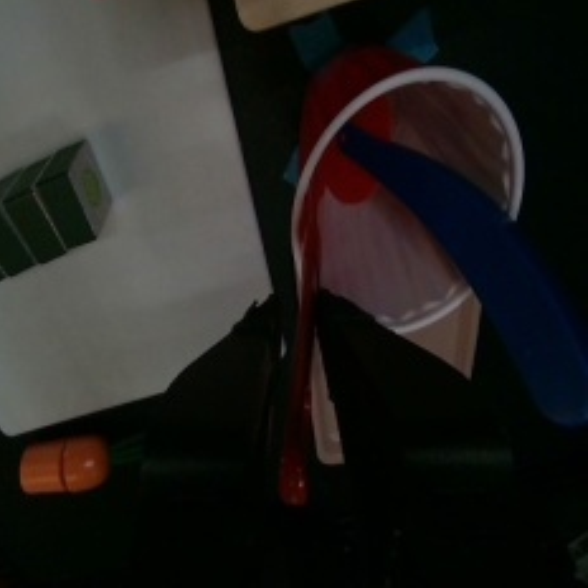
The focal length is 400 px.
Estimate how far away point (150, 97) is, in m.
0.245
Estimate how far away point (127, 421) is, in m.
0.376
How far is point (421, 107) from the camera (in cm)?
21.9
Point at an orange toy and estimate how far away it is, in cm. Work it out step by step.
Pixel: (62, 465)
Opposite edges: (21, 465), (107, 465)
Span in pixels = 107 - 21 = 86 px
Physical span ≈ 8.0 cm
Distance from the camera = focal length · physical span / span in pixels = 400 · 8.0 / 86 = 37.2 cm
